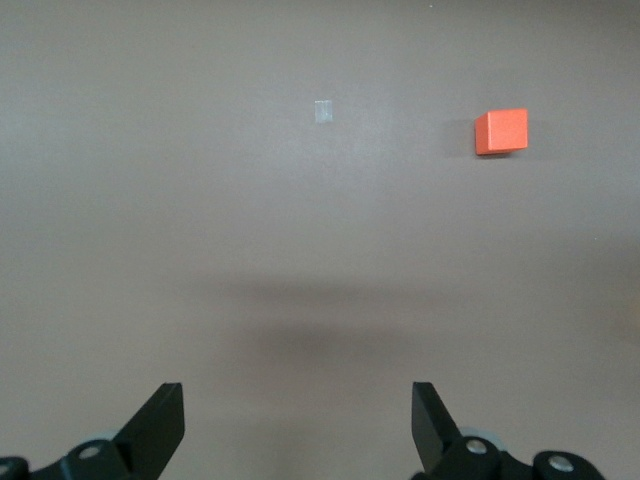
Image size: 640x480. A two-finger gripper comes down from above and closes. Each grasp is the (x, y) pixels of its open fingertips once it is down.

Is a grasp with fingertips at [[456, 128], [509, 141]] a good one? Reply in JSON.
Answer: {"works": false, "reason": "finger_hits_object"}

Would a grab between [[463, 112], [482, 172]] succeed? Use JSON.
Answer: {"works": false, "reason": "slips"}

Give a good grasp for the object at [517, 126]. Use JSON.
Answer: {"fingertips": [[495, 104], [500, 163]]}

